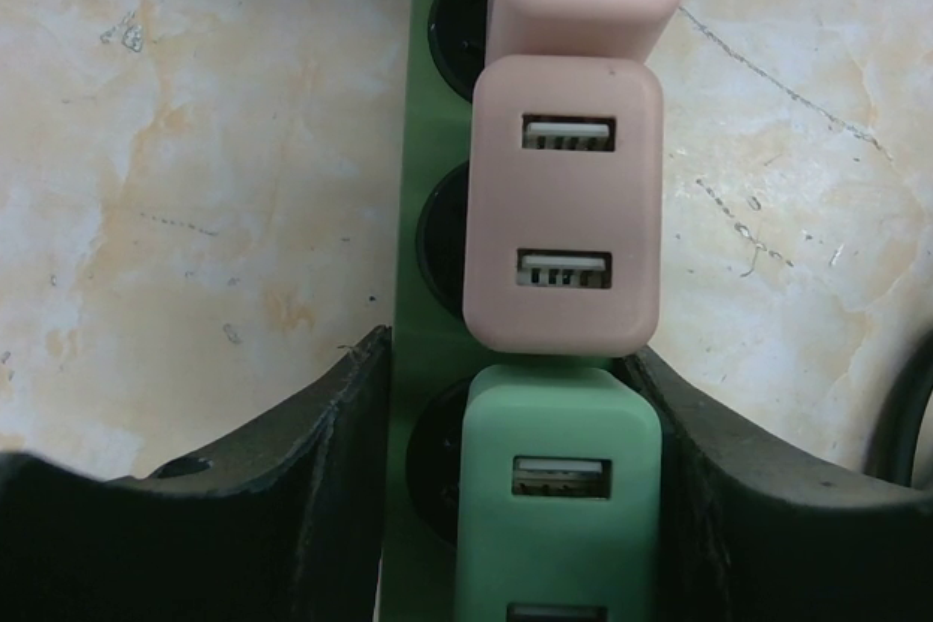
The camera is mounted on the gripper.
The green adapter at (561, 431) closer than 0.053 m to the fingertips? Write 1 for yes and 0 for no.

0

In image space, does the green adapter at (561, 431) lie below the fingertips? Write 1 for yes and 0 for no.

1

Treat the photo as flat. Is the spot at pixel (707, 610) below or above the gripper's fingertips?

below

